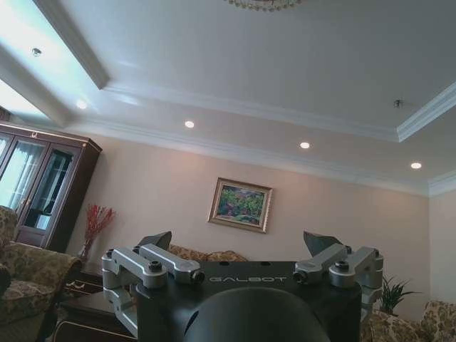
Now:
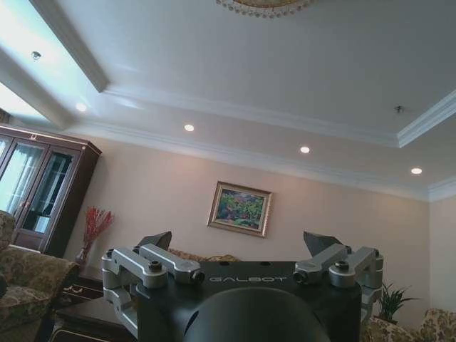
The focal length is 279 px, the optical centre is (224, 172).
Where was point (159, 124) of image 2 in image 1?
[159, 121]
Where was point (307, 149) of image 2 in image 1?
[307, 145]
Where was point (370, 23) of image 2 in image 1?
[369, 16]
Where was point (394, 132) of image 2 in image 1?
[393, 127]
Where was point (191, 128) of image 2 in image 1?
[191, 125]
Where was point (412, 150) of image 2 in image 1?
[411, 144]
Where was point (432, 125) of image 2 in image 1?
[432, 118]
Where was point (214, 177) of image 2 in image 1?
[215, 173]
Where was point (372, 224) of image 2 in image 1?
[373, 219]
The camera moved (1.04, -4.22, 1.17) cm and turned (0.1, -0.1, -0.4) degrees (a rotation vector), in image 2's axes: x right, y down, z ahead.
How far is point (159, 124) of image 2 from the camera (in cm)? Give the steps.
Match in image 1: (159, 121)
Lens distortion: small
Without the rotation = (159, 121) rotated by (-0.1, 0.1, 0.4) degrees = (160, 121)
Parallax in y = 121 - 124 = -3 px, too small to triangulate
Estimated depth ≈ 361.8 cm
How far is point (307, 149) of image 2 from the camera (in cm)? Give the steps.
Match in image 1: (307, 145)
Lens distortion: small
Without the rotation = (307, 145) rotated by (-0.1, 0.1, 0.4) degrees = (308, 146)
Parallax in y = 146 - 149 = -3 px, too small to triangulate
Estimated depth ≈ 339.9 cm
